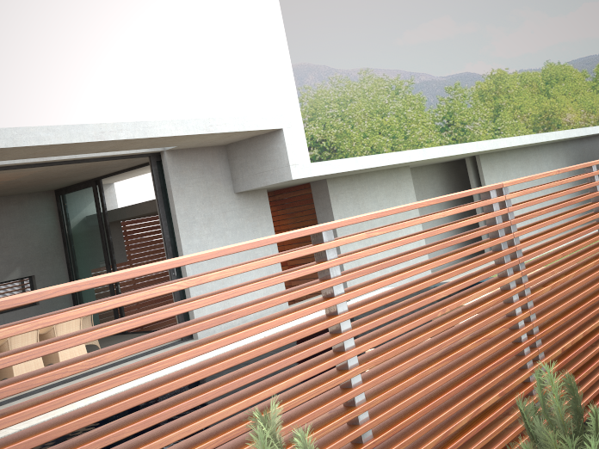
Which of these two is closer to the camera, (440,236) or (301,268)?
(301,268)

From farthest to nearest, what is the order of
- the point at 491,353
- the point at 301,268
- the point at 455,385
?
the point at 491,353
the point at 455,385
the point at 301,268

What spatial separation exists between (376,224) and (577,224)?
11642 mm

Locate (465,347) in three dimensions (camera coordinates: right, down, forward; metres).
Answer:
(0.94, 0.70, 4.37)

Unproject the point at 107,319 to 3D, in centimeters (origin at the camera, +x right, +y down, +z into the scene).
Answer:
(-397, 193, 1638)

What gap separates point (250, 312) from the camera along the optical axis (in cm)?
319

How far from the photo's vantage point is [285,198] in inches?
693

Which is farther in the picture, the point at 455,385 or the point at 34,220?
the point at 34,220

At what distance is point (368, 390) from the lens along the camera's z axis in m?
3.89

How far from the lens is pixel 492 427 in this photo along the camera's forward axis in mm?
4552

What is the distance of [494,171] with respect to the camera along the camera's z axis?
22.1m

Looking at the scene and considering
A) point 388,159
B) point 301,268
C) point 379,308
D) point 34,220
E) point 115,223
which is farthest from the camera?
point 115,223

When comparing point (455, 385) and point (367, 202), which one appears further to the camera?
point (367, 202)

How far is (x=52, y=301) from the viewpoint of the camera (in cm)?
1674

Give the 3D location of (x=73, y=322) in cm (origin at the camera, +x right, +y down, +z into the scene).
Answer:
(-354, 152, 1247)

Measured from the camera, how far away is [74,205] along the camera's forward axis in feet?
54.7

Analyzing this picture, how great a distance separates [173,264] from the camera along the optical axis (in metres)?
2.94

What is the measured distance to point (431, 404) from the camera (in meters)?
4.05

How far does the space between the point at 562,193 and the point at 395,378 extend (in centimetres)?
250

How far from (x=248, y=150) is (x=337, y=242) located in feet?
34.2

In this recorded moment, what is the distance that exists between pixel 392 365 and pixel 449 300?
72cm

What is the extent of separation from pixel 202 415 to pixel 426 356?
1484 mm

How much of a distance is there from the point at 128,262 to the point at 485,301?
15000mm
